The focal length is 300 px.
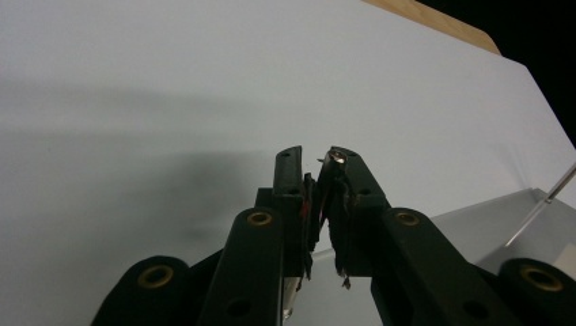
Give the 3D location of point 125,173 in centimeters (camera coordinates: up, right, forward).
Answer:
(-0.4, -6.1, 11.0)

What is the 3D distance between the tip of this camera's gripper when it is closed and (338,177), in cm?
2.7

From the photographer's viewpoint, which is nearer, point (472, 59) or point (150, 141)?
point (150, 141)

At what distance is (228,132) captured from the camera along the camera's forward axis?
0.460 ft

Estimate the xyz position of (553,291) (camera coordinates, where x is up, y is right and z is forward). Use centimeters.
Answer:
(-2.2, 4.7, 5.2)

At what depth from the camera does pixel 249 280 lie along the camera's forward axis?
5.3 cm

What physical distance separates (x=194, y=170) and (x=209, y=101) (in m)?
0.037

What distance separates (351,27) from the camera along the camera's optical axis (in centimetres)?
24.1

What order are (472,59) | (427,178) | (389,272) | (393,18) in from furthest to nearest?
1. (472,59)
2. (393,18)
3. (427,178)
4. (389,272)

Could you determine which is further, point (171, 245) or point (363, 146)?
point (363, 146)

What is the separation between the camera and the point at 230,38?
0.543 ft

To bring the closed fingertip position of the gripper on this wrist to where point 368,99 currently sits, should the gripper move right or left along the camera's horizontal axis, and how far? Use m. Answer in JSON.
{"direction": "right", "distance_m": 0.048}

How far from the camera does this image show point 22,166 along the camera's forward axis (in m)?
0.095

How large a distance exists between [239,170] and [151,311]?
0.090 metres

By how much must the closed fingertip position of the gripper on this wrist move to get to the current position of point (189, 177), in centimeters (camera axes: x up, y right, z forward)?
(-0.4, -5.1, 1.0)

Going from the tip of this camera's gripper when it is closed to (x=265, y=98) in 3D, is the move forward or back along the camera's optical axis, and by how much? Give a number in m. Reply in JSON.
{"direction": "forward", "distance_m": 0.049}

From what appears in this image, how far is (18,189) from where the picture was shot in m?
0.092

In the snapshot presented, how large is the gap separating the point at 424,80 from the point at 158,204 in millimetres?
254

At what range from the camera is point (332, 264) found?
0.421ft

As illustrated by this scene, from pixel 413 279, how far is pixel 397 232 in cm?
1.3

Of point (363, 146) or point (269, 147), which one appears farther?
point (363, 146)

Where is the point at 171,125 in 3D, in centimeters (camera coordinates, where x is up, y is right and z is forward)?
(1.6, -5.0, 12.7)

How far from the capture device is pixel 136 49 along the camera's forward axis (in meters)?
0.133

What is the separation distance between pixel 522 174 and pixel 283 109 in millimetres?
284

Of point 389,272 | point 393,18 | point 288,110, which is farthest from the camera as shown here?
point 393,18

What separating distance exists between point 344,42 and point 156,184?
178 millimetres

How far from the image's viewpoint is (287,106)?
16.7 cm
